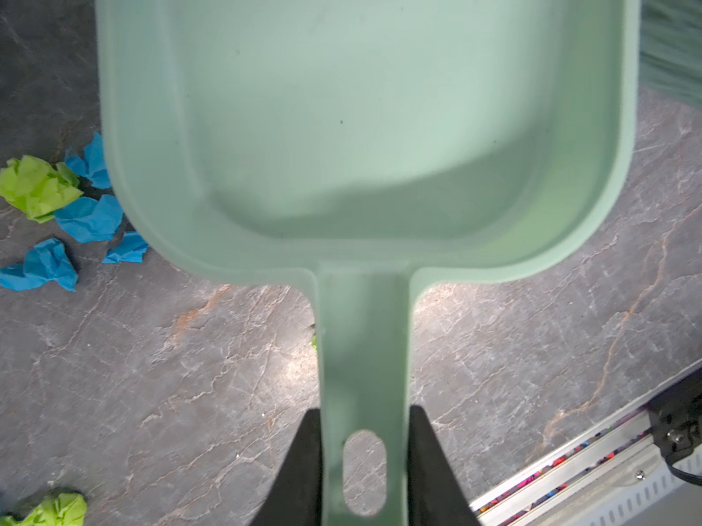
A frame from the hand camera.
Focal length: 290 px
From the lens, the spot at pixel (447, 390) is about 0.232 metres away.
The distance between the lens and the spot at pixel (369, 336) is 0.077 metres.
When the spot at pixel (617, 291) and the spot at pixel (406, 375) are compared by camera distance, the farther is the spot at pixel (617, 291).
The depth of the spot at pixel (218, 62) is 0.099 metres.
